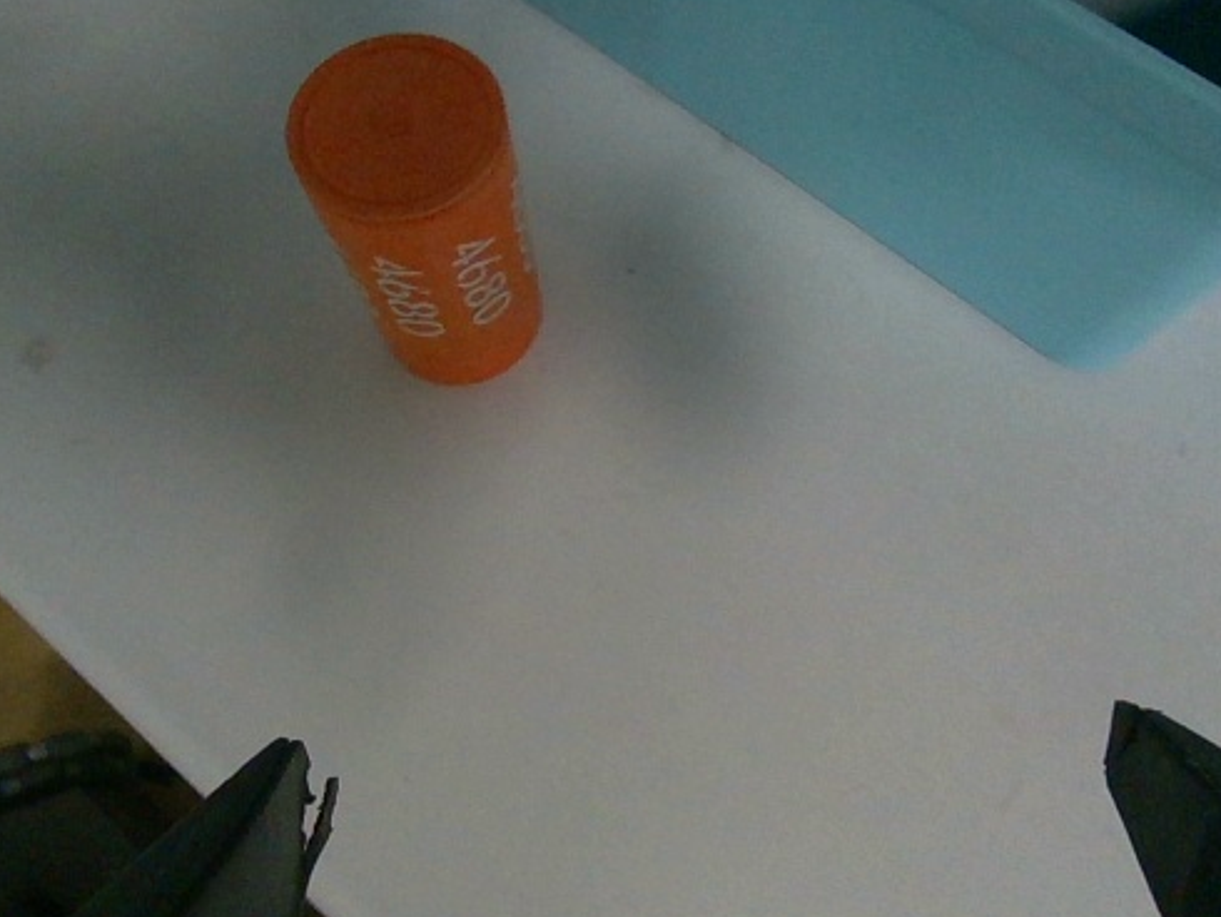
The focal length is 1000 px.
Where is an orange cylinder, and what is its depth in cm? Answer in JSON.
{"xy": [402, 158], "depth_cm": 20.5}
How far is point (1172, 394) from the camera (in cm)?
26.8
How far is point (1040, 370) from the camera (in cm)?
27.2
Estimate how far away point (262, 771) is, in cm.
9.1
